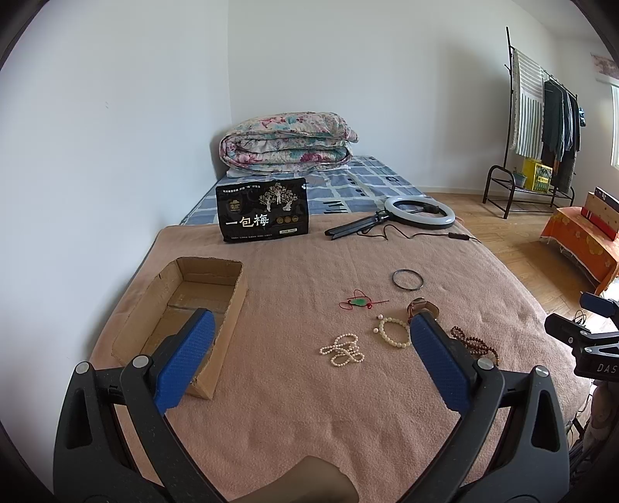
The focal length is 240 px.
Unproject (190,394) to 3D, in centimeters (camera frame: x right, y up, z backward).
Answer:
(-16.9, -21.2, -25.7)

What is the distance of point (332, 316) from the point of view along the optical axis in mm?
396

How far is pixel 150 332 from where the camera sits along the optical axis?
0.336 metres

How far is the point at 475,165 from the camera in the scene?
67.89 inches

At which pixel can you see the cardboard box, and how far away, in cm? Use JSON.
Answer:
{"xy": [182, 306], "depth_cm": 40.0}

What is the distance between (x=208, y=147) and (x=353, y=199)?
781 mm

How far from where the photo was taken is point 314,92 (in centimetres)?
141.8

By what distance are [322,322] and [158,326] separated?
0.985 ft

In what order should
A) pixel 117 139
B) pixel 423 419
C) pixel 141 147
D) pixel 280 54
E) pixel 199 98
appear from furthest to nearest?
1. pixel 280 54
2. pixel 199 98
3. pixel 141 147
4. pixel 117 139
5. pixel 423 419

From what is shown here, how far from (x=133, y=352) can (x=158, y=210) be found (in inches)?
19.41

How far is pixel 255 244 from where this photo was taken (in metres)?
0.601

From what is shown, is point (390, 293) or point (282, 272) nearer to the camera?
point (390, 293)

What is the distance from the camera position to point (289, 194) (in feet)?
1.955

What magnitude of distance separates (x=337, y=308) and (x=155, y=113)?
780 mm

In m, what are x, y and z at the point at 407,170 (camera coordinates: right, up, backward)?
(0.780, 0.594, -1.757)

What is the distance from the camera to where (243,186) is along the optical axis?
566 mm

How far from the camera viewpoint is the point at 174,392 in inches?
2.57

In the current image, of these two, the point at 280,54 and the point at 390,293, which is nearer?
the point at 390,293
